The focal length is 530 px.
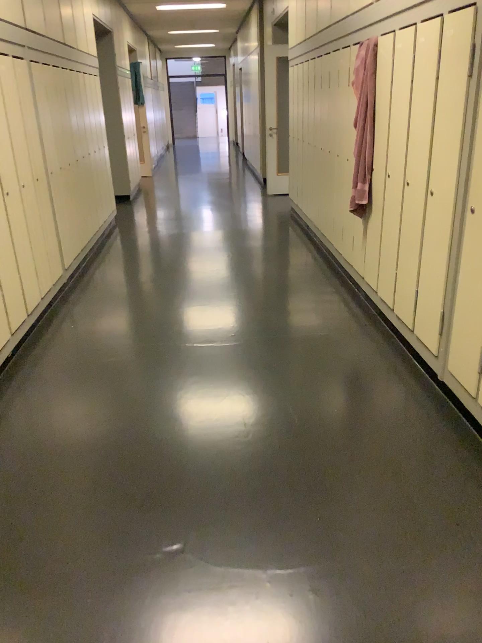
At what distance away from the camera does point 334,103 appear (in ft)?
14.6

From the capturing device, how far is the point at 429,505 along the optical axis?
2.01 metres

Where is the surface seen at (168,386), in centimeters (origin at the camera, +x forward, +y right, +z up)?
(292, -39, -39)

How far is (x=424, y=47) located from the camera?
264 centimetres

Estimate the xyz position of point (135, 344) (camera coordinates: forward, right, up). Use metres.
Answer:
(3.44, -0.67, -0.19)

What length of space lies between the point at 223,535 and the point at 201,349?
1.57 m

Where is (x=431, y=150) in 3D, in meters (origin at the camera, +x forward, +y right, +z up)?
(2.58, 0.92, 0.79)

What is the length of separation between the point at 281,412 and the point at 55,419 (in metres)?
1.12

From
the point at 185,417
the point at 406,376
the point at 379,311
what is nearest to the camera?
the point at 185,417

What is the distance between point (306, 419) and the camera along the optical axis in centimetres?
257

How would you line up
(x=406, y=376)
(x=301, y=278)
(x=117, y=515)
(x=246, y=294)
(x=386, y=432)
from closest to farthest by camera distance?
(x=117, y=515)
(x=386, y=432)
(x=406, y=376)
(x=246, y=294)
(x=301, y=278)

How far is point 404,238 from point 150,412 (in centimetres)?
168

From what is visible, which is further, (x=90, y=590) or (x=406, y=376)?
(x=406, y=376)

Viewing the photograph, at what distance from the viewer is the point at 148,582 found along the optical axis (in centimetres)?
174

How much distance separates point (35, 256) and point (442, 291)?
8.60 ft

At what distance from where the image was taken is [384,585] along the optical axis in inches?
66.5

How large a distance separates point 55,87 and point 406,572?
4429 mm

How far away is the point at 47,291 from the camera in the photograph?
13.0 ft

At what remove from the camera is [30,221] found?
11.7ft

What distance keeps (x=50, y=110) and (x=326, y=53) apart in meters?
2.35

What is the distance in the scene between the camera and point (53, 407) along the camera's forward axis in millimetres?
2758

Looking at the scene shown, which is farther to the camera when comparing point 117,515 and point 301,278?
point 301,278

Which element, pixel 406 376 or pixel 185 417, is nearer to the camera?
pixel 185 417
